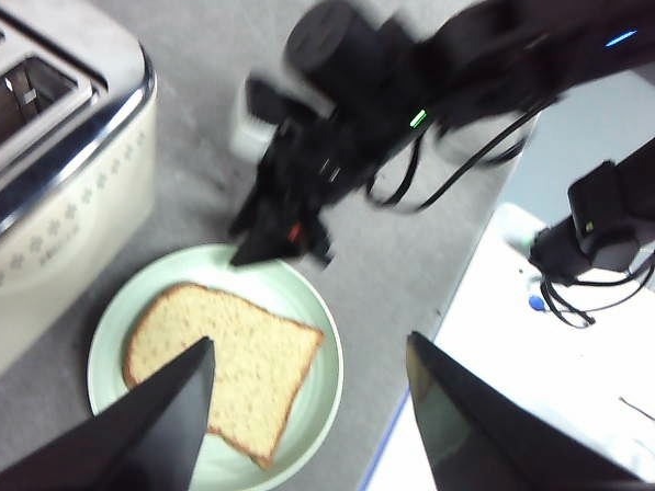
Reading the picture as a north-up map, is the bread @ (266,351) further north than the toaster @ (54,95)? Answer: No
Suppose the bread @ (266,351) leans over sideways onto the toaster @ (54,95). Which side of the bread @ (266,351) should be propped, left or right, camera's view? Answer: Left
Which way would a fan aimed from the toaster @ (54,95) at the bread @ (266,351) push the air, right or left as seen by the camera? Answer: Right
For a loop over y counting up from 0 in top-left-origin pixel coordinates, which is reached first, the toaster @ (54,95) or the bread @ (266,351)? Answer: The toaster
